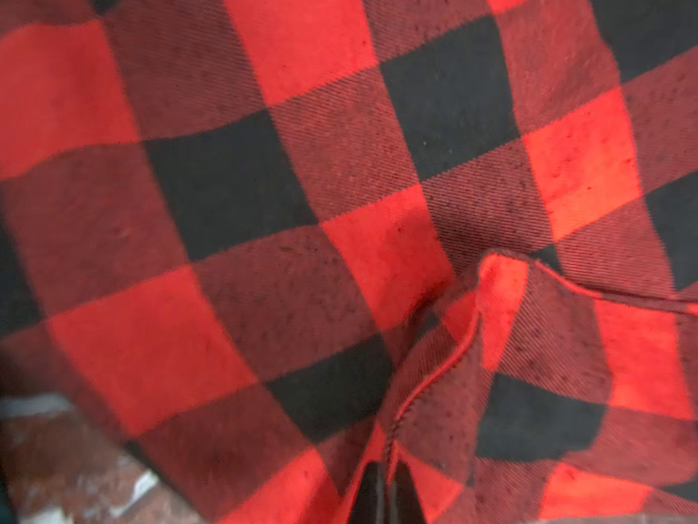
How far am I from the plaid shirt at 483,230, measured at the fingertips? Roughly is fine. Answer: Approx. 3 in.
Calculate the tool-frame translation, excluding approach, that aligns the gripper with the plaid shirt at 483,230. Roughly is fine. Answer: Right: 1 in and up: 2 in.
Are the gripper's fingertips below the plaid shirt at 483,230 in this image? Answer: Yes.
